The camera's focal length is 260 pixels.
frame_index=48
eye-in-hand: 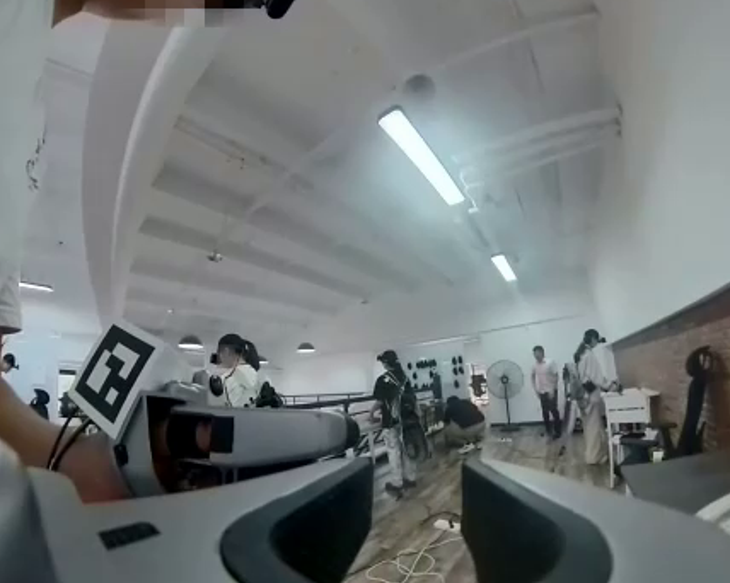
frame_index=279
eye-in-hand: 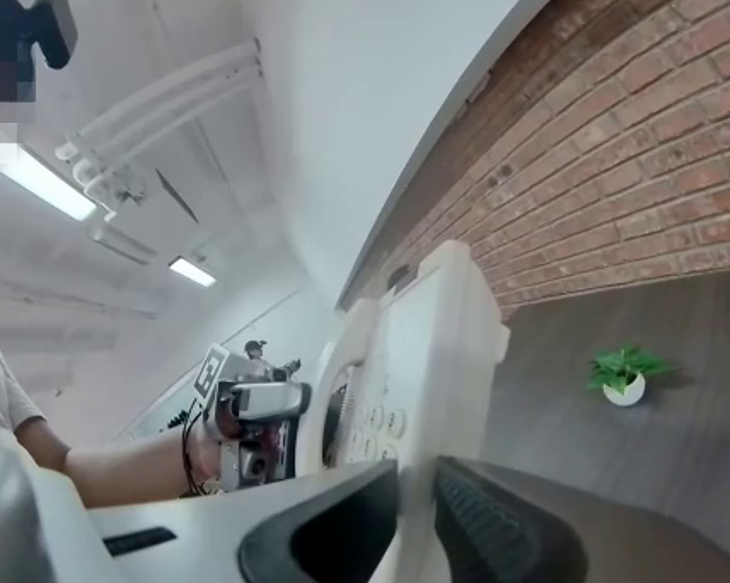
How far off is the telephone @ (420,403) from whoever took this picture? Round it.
0.1 m
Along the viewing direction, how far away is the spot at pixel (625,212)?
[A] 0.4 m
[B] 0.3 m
[A]
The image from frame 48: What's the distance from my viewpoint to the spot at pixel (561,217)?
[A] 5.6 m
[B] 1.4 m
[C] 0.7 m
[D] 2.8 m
[D]
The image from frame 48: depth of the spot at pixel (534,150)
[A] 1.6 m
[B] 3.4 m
[A]
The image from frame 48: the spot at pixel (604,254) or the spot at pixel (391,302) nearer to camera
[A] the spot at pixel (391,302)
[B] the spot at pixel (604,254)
[B]
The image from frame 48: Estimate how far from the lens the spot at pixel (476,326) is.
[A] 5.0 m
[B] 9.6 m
[A]
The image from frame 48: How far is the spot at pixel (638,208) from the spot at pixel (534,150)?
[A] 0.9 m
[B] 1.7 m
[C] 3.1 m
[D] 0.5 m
[A]
